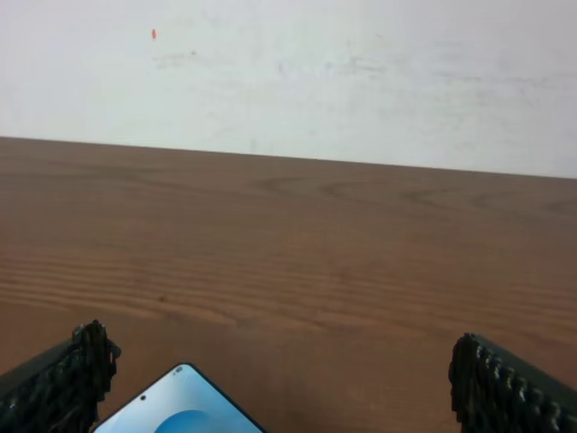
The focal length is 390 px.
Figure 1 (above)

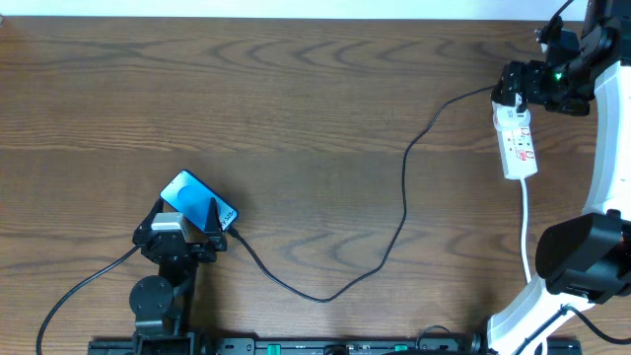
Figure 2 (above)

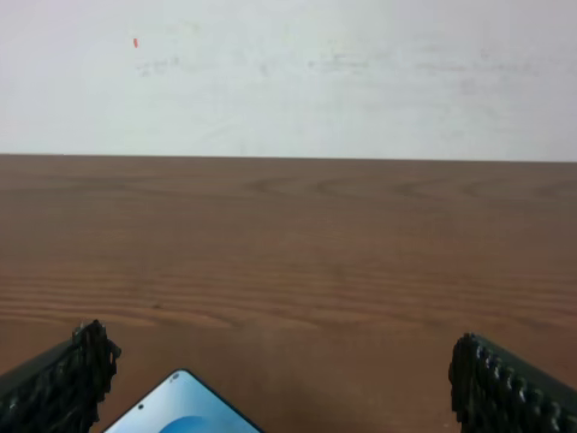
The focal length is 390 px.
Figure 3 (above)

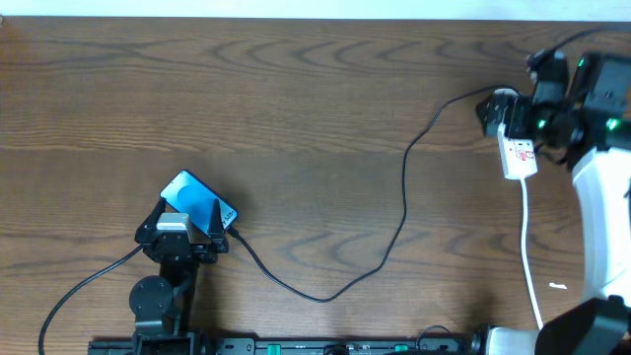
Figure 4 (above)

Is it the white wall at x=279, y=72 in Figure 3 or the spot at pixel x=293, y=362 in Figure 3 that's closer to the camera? The nearer to the camera, of the white wall at x=279, y=72 in Figure 3 and the spot at pixel x=293, y=362 in Figure 3, is the spot at pixel x=293, y=362 in Figure 3.
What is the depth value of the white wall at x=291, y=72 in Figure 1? The scene depth at the white wall at x=291, y=72 in Figure 1 is 55.6 centimeters.
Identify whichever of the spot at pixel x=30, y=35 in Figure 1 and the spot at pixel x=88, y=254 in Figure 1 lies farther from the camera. Between the spot at pixel x=30, y=35 in Figure 1 and the spot at pixel x=88, y=254 in Figure 1, the one lying at greater depth is the spot at pixel x=30, y=35 in Figure 1.
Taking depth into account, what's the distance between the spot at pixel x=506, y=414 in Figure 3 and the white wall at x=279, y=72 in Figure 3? The distance from the spot at pixel x=506, y=414 in Figure 3 to the white wall at x=279, y=72 in Figure 3 is 54.0 centimeters.
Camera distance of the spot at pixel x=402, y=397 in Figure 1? Looking through the camera, the spot at pixel x=402, y=397 in Figure 1 is about 27.3 centimeters away.
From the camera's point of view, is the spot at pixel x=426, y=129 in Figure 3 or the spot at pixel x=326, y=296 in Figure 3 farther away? Ranking the spot at pixel x=326, y=296 in Figure 3 and the spot at pixel x=426, y=129 in Figure 3 by depth, the farther comes out as the spot at pixel x=426, y=129 in Figure 3.
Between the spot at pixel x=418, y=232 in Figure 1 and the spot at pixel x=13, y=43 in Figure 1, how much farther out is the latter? Measured from the camera, the spot at pixel x=13, y=43 in Figure 1 sits behind the spot at pixel x=418, y=232 in Figure 1 by 8.6 centimeters.
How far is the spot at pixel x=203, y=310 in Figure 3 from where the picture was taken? The distance from the camera to the spot at pixel x=203, y=310 in Figure 3 is 33.4 centimeters.
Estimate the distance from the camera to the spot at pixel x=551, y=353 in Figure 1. Looking through the camera, the spot at pixel x=551, y=353 in Figure 1 is about 31.8 centimeters away.
